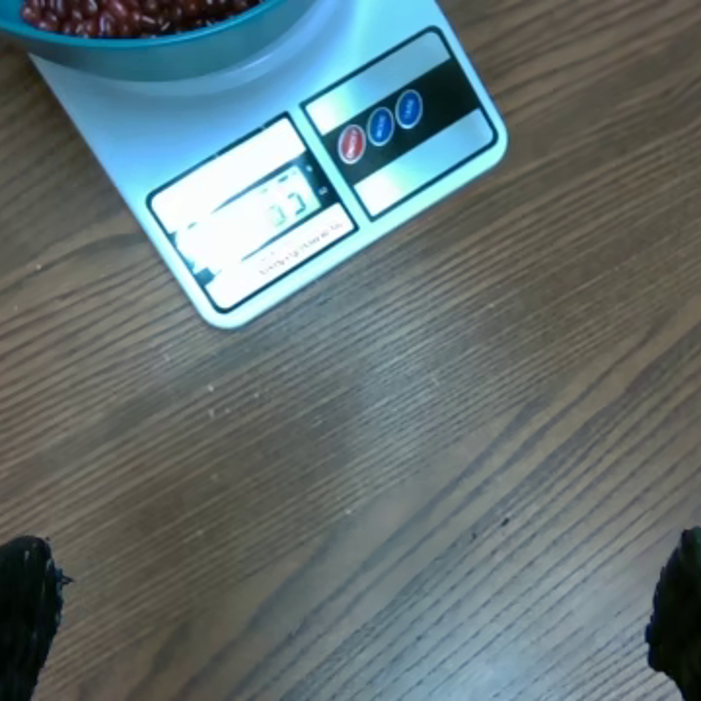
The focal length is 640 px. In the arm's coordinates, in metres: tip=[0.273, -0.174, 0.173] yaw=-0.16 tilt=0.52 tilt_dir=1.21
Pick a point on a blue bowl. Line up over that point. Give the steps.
Blue bowl: at (96, 59)
Where the gripper would land: (318, 449)
Error right in the image ≈ -0.073 m
Error up in the image ≈ 0.129 m
Image right, in the arm's axes = (cos(yaw), sin(yaw)) = (cos(-0.16), sin(-0.16)) = (0.987, -0.159)
Image up, in the arm's axes = (-sin(yaw), cos(yaw)) = (0.159, 0.987)
Move = error right × image right + error up × image up = -0.073 × (0.987, -0.159) + 0.129 × (0.159, 0.987) = (-0.052, 0.139) m
Goal = tip + move = (0.273, -0.174) + (-0.052, 0.139) = (0.221, -0.035) m
Length of the move = √((-0.052)² + 0.139²) = 0.148 m
Lined up before the move (within 0.02 m)? 0.148 ≥ 0.02, so no
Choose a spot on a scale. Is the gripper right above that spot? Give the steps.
Scale: at (273, 158)
Where the gripper would land: (318, 449)
Error right in the image ≈ -0.020 m
Error up in the image ≈ 0.120 m
Image right, in the arm's axes = (cos(yaw), sin(yaw)) = (cos(-0.16), sin(-0.16)) = (0.987, -0.159)
Image up, in the arm's axes = (-sin(yaw), cos(yaw)) = (0.159, 0.987)
Move = error right × image right + error up × image up = -0.020 × (0.987, -0.159) + 0.120 × (0.159, 0.987) = (-0.001, 0.122) m
Goal = tip + move = (0.273, -0.174) + (-0.001, 0.122) = (0.272, -0.052) m
Length of the move = √((-0.001)² + 0.122²) = 0.122 m
Lined up (within 0.02 m)? 0.122 ≥ 0.02, so no
